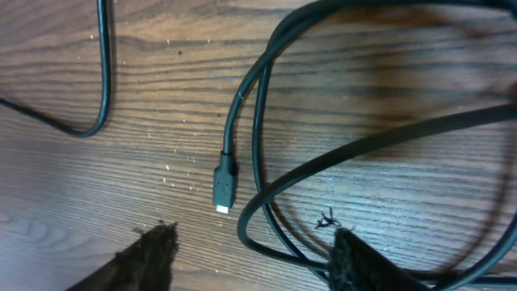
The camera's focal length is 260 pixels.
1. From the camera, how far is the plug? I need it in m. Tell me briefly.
Its depth is about 0.14 metres.
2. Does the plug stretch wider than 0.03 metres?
no
